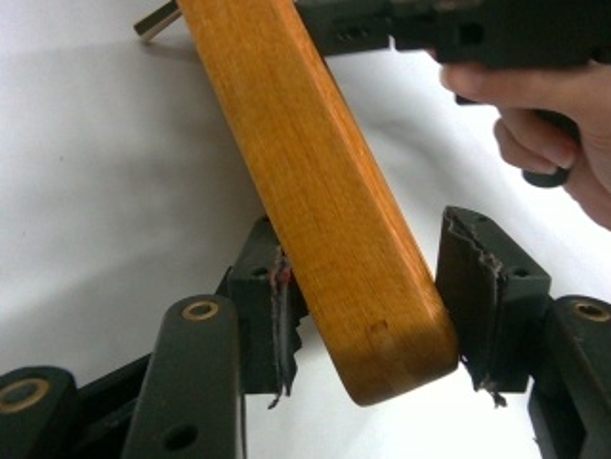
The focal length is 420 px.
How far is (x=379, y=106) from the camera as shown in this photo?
0.25 meters

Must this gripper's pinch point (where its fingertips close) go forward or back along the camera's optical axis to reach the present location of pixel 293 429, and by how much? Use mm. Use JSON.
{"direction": "forward", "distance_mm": 29}

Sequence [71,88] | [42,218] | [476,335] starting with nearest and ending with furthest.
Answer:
[476,335] → [42,218] → [71,88]

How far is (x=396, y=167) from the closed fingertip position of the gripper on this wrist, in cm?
13.3

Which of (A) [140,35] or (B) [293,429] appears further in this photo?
(A) [140,35]

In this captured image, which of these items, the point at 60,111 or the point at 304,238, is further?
the point at 60,111

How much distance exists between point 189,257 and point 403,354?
3.54 inches

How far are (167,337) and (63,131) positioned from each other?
111mm

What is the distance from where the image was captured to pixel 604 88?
0.13 m

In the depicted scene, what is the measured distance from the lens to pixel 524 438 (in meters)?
0.19

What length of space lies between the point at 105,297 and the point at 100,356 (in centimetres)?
1.7

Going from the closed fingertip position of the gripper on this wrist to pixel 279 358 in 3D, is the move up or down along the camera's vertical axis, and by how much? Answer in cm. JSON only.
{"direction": "down", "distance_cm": 2.3}

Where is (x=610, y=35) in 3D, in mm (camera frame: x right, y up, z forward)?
(94, 60, 121)

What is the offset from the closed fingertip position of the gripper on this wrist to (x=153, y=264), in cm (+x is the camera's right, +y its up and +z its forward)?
(-6.7, -1.0, 2.9)

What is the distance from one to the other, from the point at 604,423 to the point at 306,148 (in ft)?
0.23

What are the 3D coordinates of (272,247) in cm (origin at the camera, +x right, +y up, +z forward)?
(-0.7, -0.4, 8.9)

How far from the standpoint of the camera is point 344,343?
0.09 m

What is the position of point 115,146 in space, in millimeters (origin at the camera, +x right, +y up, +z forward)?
(-67, 29, 151)

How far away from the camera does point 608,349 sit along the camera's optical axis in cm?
5.8

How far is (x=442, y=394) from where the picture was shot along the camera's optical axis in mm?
179

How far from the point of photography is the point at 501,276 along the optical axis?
0.240 feet

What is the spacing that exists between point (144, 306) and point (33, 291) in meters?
0.03

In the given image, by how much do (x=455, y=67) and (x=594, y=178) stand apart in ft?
0.29

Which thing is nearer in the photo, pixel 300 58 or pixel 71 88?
pixel 300 58

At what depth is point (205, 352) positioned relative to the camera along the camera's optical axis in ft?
0.20

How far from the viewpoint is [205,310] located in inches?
2.90

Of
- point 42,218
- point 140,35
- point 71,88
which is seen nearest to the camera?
point 42,218
